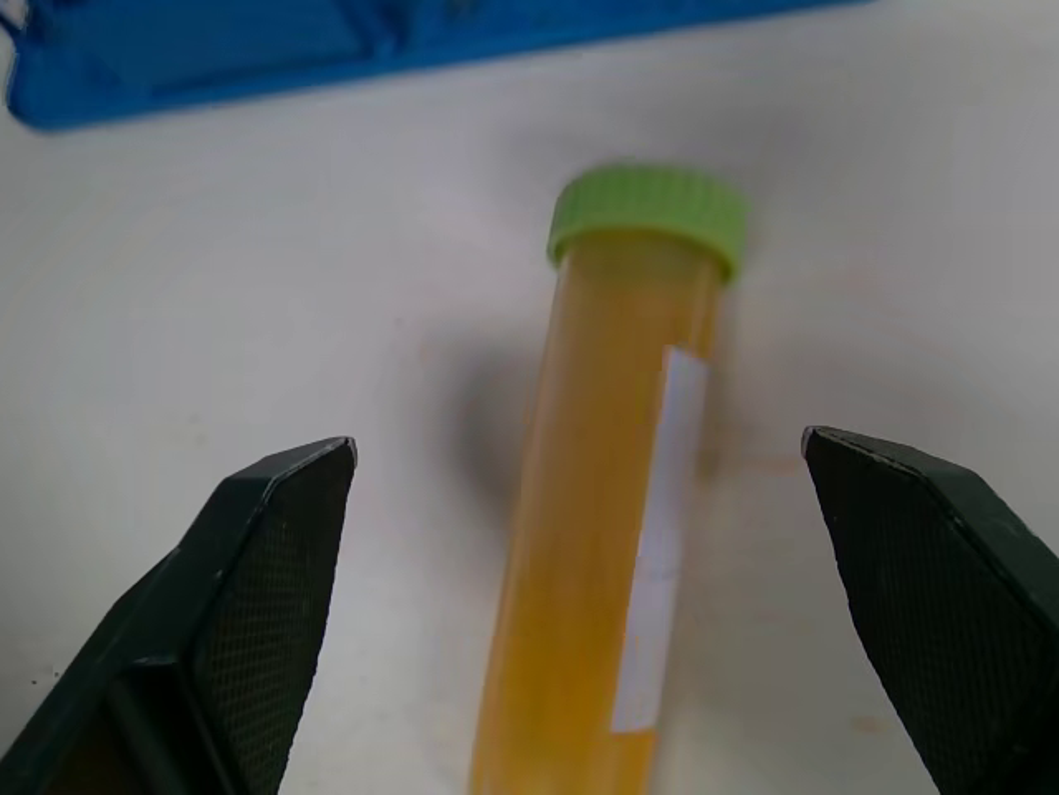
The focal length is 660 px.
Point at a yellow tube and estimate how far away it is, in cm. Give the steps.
Location: (622, 530)
Endpoints: (523, 473), (682, 496)
Apparent span = sqrt((682 - 523)^2 + (496 - 473)^2) = 161 px
True span: about 2.8 cm
Distance = focal length * true span / apparent span = 660 * 2.8 / 161 = 11.5 cm
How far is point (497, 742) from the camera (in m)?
0.110
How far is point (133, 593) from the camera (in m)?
0.061
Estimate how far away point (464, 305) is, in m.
0.151
